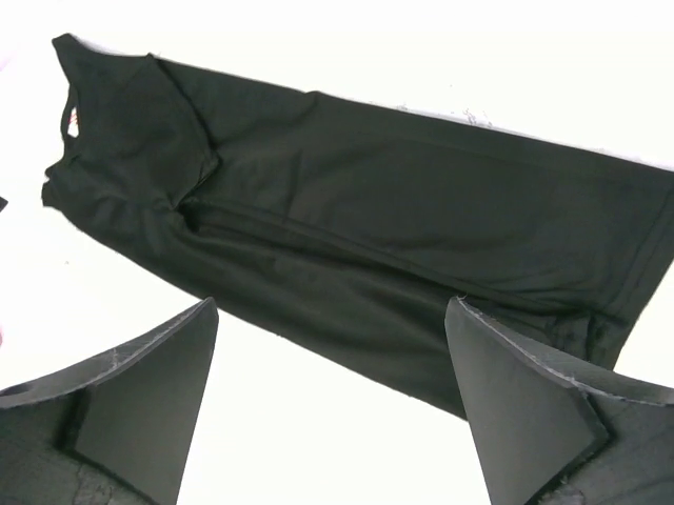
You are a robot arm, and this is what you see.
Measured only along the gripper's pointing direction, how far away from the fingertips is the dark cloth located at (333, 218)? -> The dark cloth located at (333, 218) is 16.6 centimeters ahead.
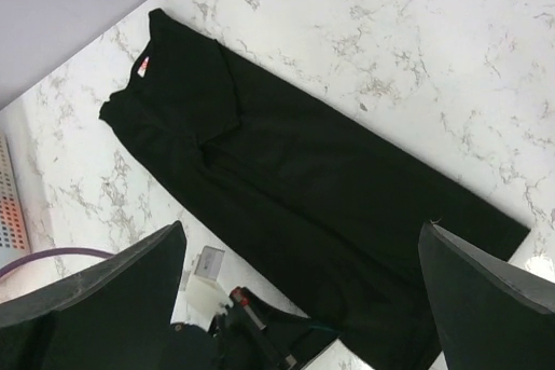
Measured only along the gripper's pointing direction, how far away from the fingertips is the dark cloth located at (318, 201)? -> The dark cloth located at (318, 201) is 21.7 centimeters ahead.
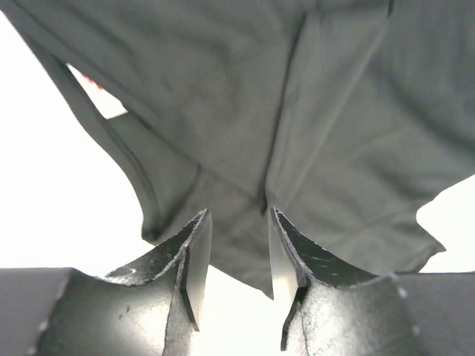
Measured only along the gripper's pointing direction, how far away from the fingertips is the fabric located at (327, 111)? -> The fabric located at (327, 111) is 10.1 centimeters ahead.
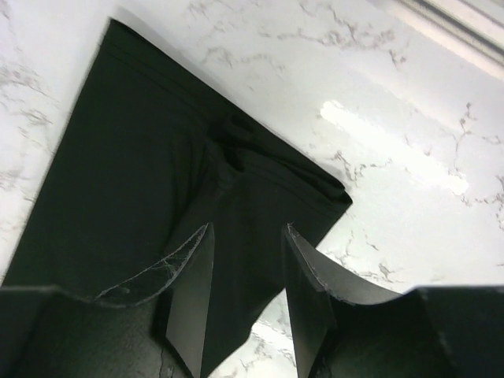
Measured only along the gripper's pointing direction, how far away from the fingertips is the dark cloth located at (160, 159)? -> The dark cloth located at (160, 159) is 8.5 centimeters ahead.
